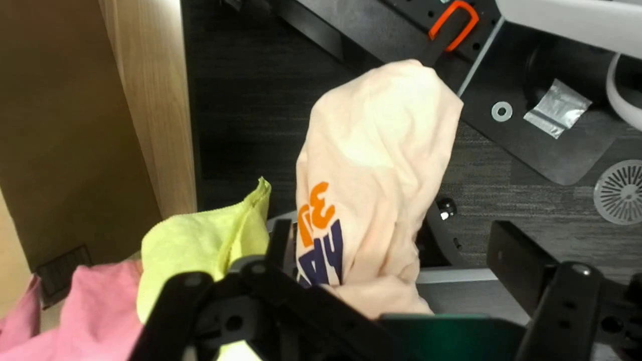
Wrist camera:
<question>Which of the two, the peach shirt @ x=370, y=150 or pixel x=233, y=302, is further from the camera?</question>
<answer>The peach shirt @ x=370, y=150</answer>
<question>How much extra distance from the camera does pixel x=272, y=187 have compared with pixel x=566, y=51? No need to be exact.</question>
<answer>108 centimetres</answer>
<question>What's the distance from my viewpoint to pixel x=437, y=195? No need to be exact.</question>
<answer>138 centimetres</answer>
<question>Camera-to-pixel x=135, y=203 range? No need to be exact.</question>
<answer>59 centimetres</answer>
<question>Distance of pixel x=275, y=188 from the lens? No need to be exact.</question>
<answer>144 centimetres</answer>
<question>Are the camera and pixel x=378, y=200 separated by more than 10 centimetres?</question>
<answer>Yes</answer>
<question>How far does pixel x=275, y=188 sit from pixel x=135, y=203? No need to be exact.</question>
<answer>85 centimetres</answer>
